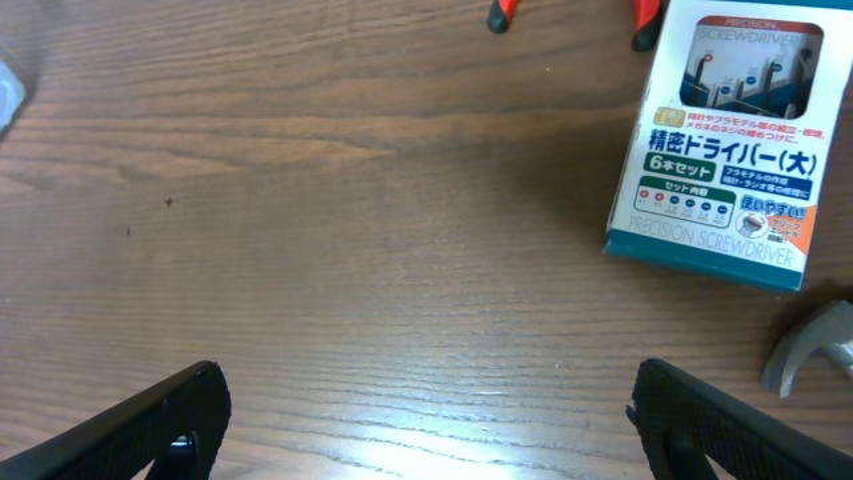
Compute the distance from the fingertips to the box seen at x=715, y=204. Round it. Tell me briefly.
Approximately 16 centimetres.
